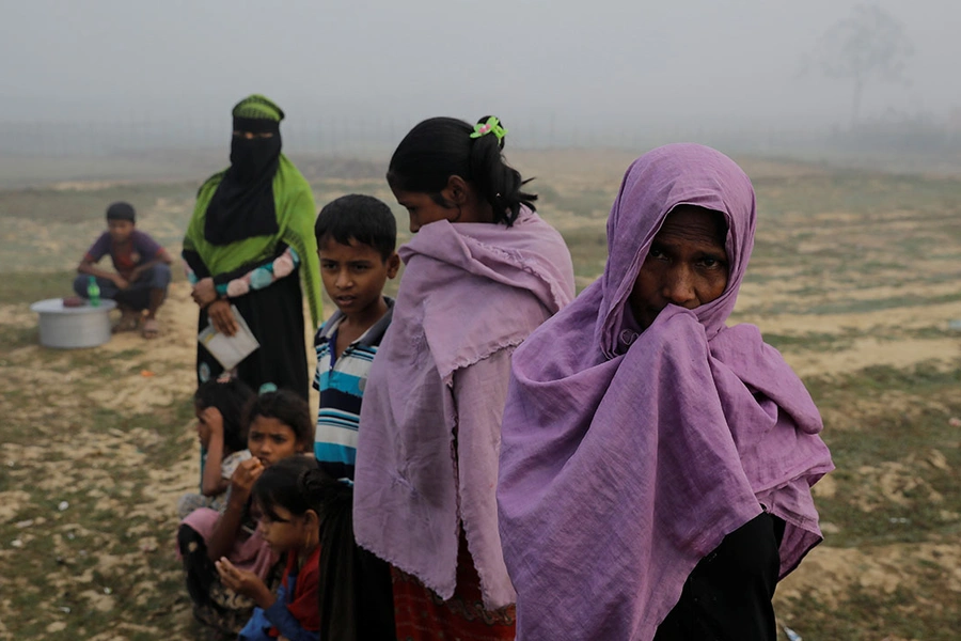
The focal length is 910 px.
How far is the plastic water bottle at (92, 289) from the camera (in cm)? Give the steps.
Edges: (91, 275), (95, 306)
Real size ≈ 26.4 cm
Apparent size = sqrt((95 - 91)^2 + (306 - 275)^2) = 31 px
Depth = focal length * real size / apparent size = 910 * 26.4 / 31 = 775.0 cm
